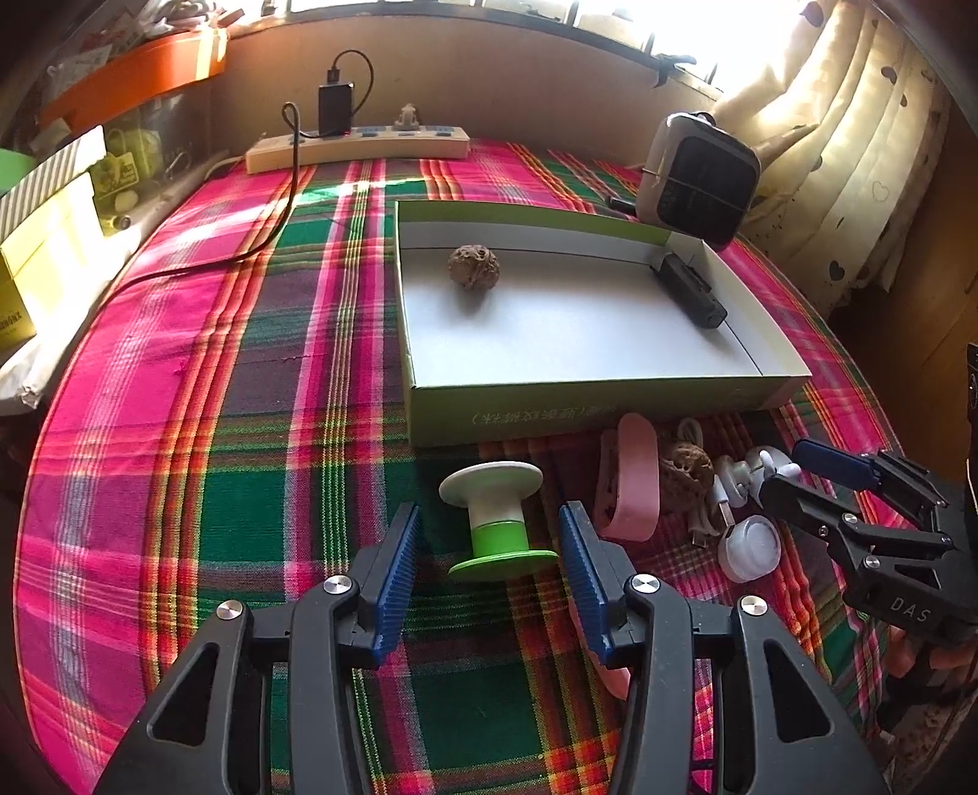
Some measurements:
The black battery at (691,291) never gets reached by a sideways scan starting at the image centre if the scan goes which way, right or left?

left

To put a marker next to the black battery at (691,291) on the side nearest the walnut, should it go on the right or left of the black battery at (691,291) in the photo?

left

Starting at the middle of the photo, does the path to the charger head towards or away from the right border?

away from

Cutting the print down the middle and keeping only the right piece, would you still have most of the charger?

no

